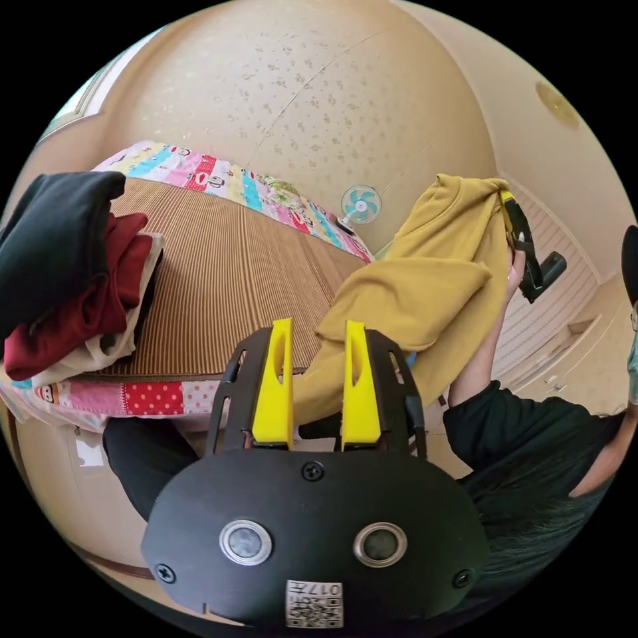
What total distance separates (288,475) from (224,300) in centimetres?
44.0

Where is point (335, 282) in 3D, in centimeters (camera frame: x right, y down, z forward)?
(6.7, -18.9, 83.3)

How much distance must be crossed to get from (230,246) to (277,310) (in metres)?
0.270

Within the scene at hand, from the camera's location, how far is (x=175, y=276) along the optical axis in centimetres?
35.2

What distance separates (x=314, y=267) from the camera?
79.5 centimetres

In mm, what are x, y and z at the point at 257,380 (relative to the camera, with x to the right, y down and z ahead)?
(-28, 25, 79)

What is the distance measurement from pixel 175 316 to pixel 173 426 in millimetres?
226

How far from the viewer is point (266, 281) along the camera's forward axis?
1.800 feet

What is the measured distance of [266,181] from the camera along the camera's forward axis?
1124 mm

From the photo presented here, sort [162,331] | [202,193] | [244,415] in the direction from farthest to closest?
[202,193]
[162,331]
[244,415]

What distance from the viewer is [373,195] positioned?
1316mm

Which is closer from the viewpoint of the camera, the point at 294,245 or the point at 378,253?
the point at 294,245

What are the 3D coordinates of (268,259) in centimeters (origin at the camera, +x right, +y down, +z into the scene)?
(-18.6, -22.9, 62.2)

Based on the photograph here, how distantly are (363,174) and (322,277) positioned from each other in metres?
1.373

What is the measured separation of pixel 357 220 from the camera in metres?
1.514

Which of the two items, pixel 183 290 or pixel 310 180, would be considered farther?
pixel 310 180

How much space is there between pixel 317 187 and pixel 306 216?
0.508 metres

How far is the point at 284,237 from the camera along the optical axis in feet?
2.634

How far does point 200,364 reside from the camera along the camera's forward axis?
0.295 metres

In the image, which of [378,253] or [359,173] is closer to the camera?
[359,173]

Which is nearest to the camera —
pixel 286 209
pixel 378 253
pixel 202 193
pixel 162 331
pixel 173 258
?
pixel 162 331

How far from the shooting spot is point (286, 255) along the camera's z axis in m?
0.717

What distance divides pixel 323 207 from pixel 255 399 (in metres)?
1.906
